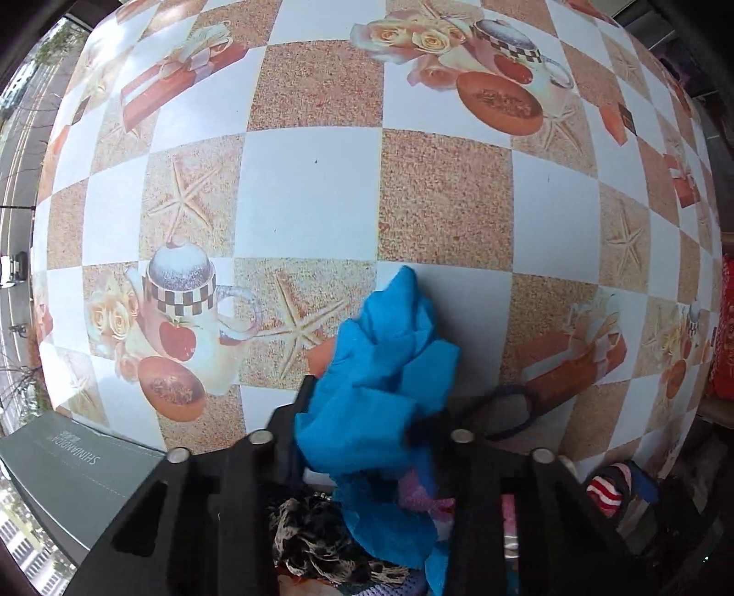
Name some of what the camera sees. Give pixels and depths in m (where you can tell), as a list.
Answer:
- crumpled blue cloth (389, 358): 0.086 m
- grey box (77, 471)

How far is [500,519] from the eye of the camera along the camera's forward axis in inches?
1.78

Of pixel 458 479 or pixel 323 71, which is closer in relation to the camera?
pixel 458 479

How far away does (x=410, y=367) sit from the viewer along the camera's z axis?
0.09 m

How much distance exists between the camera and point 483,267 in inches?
4.71

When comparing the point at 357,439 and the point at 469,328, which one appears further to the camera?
the point at 469,328

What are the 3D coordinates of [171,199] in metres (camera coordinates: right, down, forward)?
(-0.098, -0.059, 0.114)

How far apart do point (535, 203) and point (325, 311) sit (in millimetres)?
116

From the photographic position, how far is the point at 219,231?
0.385ft

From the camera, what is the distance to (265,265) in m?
0.12

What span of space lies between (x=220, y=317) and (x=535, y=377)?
0.544 ft

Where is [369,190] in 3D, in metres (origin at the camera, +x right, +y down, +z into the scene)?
(0.004, -0.053, 0.114)

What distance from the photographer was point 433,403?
0.279 ft

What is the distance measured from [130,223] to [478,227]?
0.18 metres

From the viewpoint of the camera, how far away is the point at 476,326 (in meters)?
0.12

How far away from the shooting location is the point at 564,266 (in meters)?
0.12

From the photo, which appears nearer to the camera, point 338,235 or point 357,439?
point 357,439

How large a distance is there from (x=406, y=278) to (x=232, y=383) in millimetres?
99
